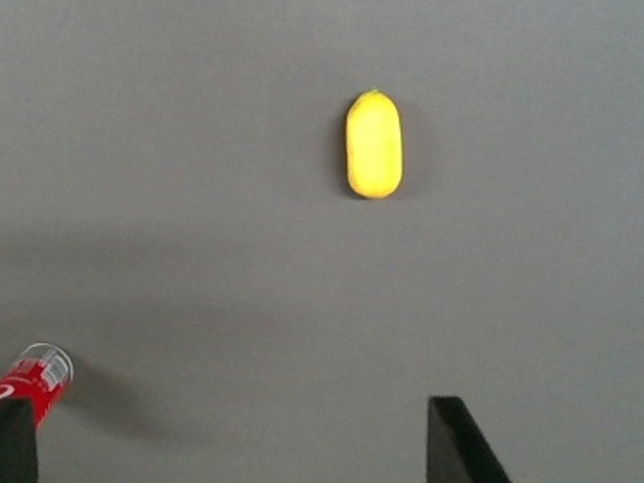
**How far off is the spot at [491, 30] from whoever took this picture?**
55.4 centimetres

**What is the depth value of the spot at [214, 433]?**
63.6 centimetres

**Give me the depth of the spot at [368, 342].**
62.2 centimetres

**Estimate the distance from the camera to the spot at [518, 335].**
63.0 centimetres

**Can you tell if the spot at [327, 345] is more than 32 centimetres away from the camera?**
Yes

